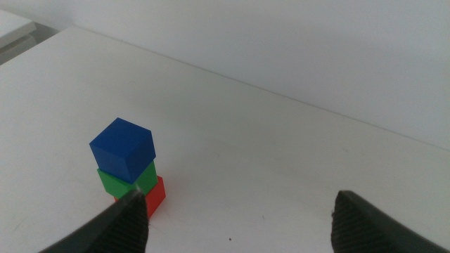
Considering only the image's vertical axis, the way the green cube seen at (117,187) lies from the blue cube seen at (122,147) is down.
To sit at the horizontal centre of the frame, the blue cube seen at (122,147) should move right.
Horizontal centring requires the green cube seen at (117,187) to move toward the right.
